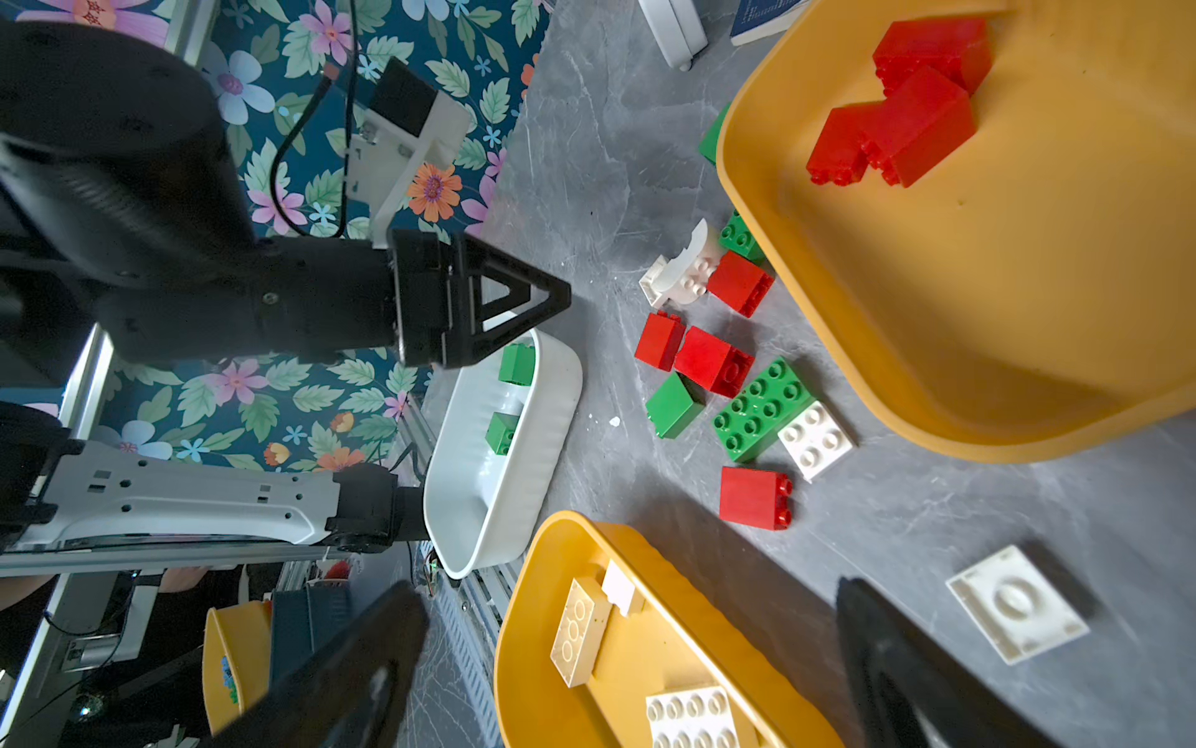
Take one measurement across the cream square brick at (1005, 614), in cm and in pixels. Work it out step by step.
Real size ≈ 3.3 cm
Edge pixels: (982, 633), (1049, 582)
Size in the image = √((1049 − 982)² + (633 − 582)²) = 84 px
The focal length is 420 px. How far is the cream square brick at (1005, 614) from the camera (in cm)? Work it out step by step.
Distance = focal length × real size ÷ size in the image = 420 × 3.3 ÷ 84 = 16.5 cm
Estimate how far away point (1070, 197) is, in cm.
19.2
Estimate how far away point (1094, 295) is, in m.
0.179
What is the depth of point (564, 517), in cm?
30.5
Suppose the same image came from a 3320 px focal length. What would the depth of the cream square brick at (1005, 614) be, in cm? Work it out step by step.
Distance = focal length × real size ÷ size in the image = 3320 × 3.3 ÷ 84 = 130.4 cm
